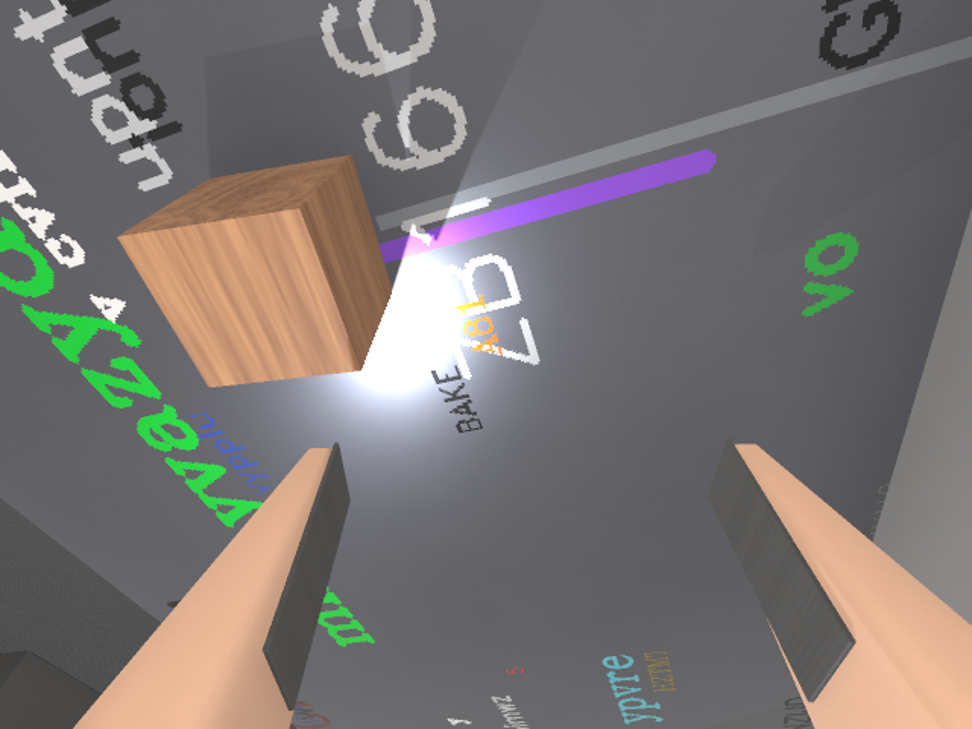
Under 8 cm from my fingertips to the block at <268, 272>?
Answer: Yes.
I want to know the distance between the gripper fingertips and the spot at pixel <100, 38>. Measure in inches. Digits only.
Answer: 4.9
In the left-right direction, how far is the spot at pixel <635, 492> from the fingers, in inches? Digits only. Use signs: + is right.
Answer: +1.7
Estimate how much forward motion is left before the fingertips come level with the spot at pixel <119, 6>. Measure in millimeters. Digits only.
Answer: 51
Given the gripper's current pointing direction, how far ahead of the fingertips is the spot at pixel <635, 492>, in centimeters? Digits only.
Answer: 5.2
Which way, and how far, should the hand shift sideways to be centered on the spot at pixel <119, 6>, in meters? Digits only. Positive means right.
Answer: -0.082
